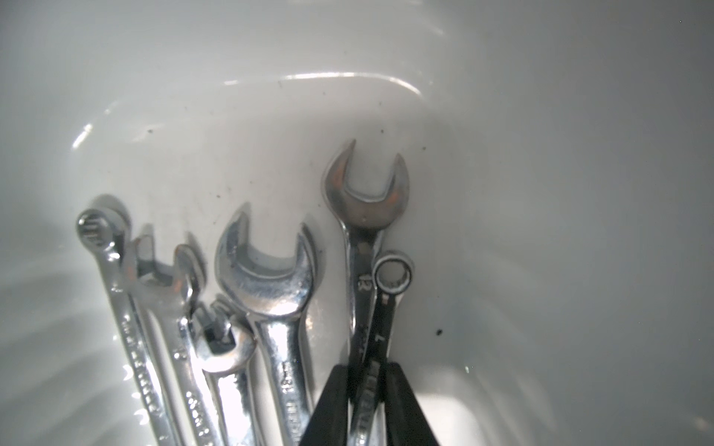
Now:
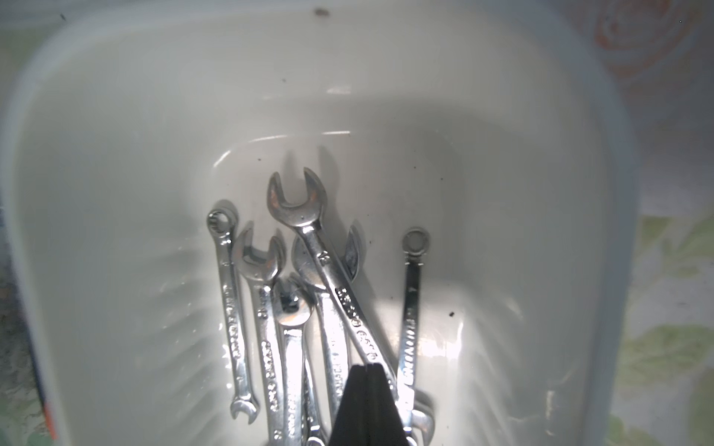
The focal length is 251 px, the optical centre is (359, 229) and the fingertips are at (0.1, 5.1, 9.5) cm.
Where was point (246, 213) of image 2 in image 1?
[141, 212]
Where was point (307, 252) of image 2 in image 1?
[238, 264]
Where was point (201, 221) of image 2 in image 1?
[69, 229]
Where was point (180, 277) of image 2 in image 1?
[50, 311]
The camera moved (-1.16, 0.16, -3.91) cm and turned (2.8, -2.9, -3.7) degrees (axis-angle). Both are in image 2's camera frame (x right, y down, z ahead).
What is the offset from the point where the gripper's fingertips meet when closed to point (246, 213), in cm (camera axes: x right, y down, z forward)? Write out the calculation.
Match in image 1: (141, 212)
Lens distortion: small
Without the rotation = (141, 212) rotated by (-2.8, 2.9, 3.7) degrees = (164, 212)
Shift in x = 164 - 246 = -82 px
Pixels from centre = 164 - 359 = -195 px
Depth = (focal length * move right - pixels from centre * move ahead) / shift = (251 * (-1.16) - (-195) * (-3.91)) / (-82) = (-291.16 - 762.45) / (-82) = -1053.61 / (-82) = 12.8 cm
Right of the camera = (x - centre x) * depth / focal length = (246 - 359) * 12.8 / 251 = -5.8 cm
Down from the camera = (y - centre y) * depth / focal length = (213 - 229) * 12.8 / 251 = -0.8 cm
Offset = (right, down, depth) - fingertips = (-5.8, -0.8, 12.8) - (0.1, 5.1, 9.5) = (-5.9, -5.9, 3.3) cm
Between the fingers? no
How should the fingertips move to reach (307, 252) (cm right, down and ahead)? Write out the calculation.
Match in image 1: (238, 264)
Lens distortion: small
Without the rotation = (238, 264) rotated by (-2.8, 2.9, 3.7) degrees = (250, 268)
Shift in x = 250 - 307 = -57 px
Pixels from centre = 250 - 359 = -109 px
Depth = (focal length * move right - pixels from centre * move ahead) / shift = (251 * (-1.16) - (-109) * (-3.91)) / (-57) = (-291.16 - 426.19) / (-57) = -717.35 / (-57) = 12.6 cm
Right of the camera = (x - centre x) * depth / focal length = (307 - 359) * 12.6 / 251 = -2.6 cm
Down from the camera = (y - centre y) * depth / focal length = (252 - 229) * 12.6 / 251 = 1.2 cm
Offset = (right, down, depth) - fingertips = (-2.6, 1.2, 12.6) - (0.1, 5.1, 9.5) = (-2.7, -3.9, 3.1) cm
Between the fingers? no
